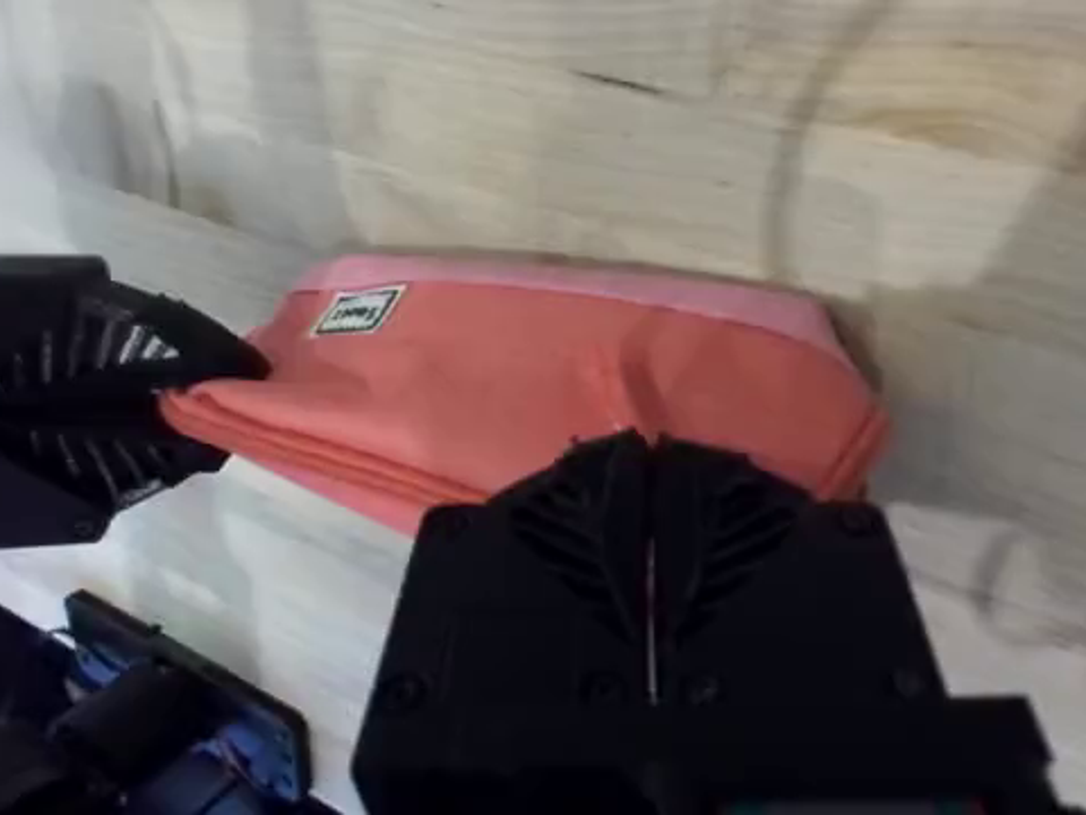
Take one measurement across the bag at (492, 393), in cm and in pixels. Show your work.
Physical size ≈ 22.1 cm
Edges: (164, 393), (878, 393)
Size in pixels = 878 − 164 = 714 px
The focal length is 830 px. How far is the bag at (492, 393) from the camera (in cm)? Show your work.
Distance = focal length × physical size / size in pixels = 830 × 22.1 / 714 = 25.7 cm
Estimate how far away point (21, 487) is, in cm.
25.3
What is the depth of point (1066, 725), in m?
0.27
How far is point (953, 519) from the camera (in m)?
0.26
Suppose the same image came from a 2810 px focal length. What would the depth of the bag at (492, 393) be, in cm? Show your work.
Distance = focal length × physical size / size in pixels = 2810 × 22.1 / 714 = 87.0 cm
